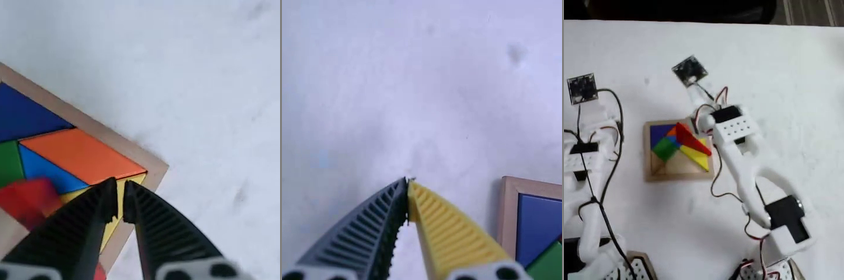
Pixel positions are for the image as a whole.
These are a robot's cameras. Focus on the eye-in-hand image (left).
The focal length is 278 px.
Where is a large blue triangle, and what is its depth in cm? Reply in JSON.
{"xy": [4, 116], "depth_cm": 18.0}
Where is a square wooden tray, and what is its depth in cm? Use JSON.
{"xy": [113, 140], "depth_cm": 18.6}
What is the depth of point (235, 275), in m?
0.074
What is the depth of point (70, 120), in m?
0.184
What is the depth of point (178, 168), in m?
0.194
